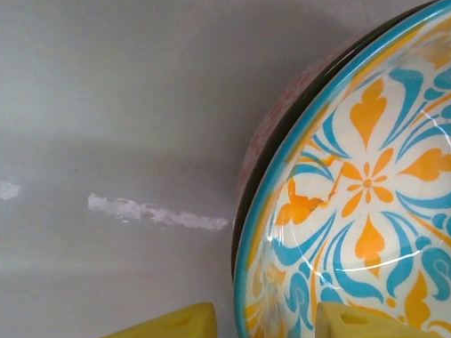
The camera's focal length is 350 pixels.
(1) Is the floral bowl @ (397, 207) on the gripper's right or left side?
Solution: Right.
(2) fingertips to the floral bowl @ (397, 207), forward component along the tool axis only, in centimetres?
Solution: 5.2 cm.
